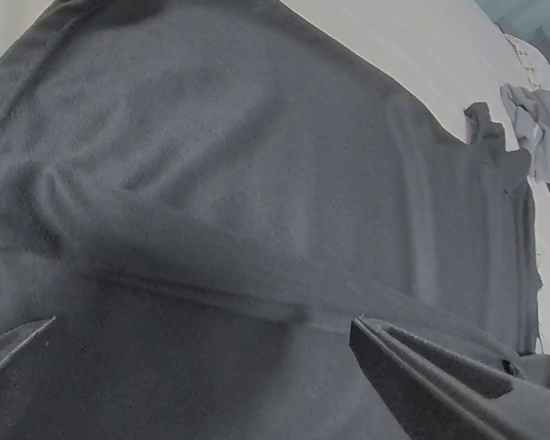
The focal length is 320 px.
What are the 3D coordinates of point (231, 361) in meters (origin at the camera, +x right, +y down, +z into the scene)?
(-0.016, 0.056, 0.122)

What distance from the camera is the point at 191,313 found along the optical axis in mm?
117

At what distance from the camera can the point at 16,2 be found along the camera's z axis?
9.8cm

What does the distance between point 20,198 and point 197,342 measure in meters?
0.085

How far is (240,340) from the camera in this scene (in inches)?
5.01

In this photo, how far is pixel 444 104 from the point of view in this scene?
1.109 feet

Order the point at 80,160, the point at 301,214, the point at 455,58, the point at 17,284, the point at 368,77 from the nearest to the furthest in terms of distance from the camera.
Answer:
1. the point at 17,284
2. the point at 80,160
3. the point at 301,214
4. the point at 368,77
5. the point at 455,58

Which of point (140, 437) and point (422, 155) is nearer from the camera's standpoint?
point (140, 437)

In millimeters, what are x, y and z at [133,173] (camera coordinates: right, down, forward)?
(-57, -18, 118)

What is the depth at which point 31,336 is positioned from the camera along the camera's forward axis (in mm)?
71

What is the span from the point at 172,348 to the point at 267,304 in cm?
4.6

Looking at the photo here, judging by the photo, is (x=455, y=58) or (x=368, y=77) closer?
(x=368, y=77)

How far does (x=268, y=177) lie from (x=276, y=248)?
1.41 inches

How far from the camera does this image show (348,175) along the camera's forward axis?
0.195 m

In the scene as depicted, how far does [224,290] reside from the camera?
12.8 cm

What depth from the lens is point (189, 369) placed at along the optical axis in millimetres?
112

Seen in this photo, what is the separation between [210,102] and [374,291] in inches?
5.39

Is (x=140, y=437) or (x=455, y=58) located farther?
(x=455, y=58)

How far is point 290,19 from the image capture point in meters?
0.200

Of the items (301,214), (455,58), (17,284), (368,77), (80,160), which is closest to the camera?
(17,284)

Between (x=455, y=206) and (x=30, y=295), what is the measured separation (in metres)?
0.304

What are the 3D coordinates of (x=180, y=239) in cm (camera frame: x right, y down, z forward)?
(-3.7, 0.8, 12.2)

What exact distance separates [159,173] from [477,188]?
0.322m
